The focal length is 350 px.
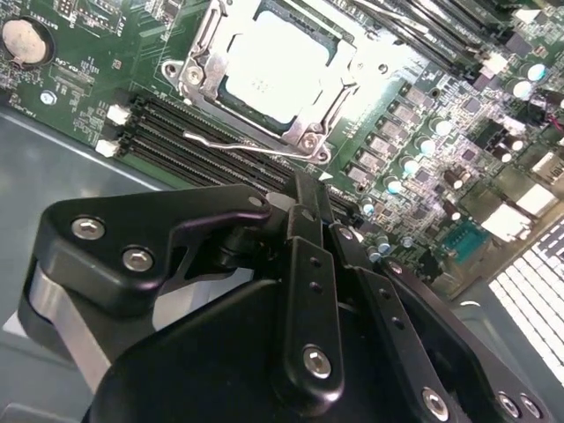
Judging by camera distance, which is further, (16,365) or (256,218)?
(16,365)

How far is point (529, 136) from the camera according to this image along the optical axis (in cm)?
19.8

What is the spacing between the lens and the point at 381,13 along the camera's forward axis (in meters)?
0.167

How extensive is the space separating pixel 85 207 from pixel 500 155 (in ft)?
0.676

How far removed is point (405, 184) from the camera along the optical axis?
21.4 centimetres

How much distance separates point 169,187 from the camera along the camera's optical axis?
214 mm

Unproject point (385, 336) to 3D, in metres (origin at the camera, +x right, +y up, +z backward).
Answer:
(0.023, -0.028, -0.078)

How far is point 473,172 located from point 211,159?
0.518 feet

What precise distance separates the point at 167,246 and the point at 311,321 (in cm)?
3.5

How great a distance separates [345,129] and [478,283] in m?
0.124

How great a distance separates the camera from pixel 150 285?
6.7 centimetres

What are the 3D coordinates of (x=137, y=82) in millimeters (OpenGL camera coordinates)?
(-76, 68, -185)

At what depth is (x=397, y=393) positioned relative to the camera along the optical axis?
0.066 metres

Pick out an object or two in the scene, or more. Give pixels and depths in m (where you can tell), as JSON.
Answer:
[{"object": "thin wire lever", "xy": [237, 146]}, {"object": "cpu", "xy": [274, 64], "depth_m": 0.172}]

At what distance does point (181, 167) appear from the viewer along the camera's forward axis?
0.207 metres

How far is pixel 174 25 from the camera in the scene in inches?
6.75

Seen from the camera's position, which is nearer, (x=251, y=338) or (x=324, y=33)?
(x=251, y=338)

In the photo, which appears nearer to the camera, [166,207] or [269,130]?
[166,207]
